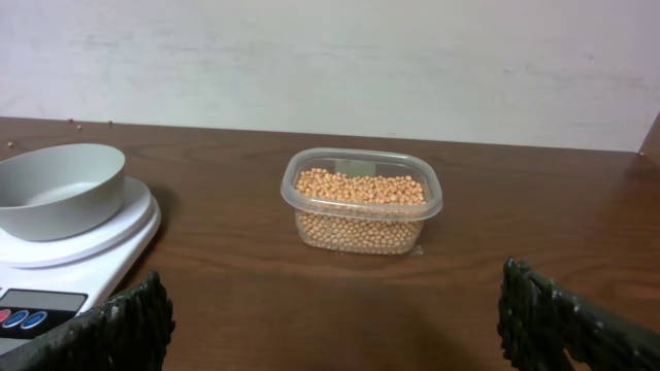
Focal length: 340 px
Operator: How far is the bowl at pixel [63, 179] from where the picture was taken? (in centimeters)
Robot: 35.2 centimeters
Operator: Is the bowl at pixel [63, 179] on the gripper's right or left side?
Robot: Left
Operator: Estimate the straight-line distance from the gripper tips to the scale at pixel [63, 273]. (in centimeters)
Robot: 29.7 centimeters
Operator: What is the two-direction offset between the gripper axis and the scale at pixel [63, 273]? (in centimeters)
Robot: Left: 22.6 centimeters, then down: 11.7 centimeters
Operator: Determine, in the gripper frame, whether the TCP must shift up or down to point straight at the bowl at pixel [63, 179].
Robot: Down
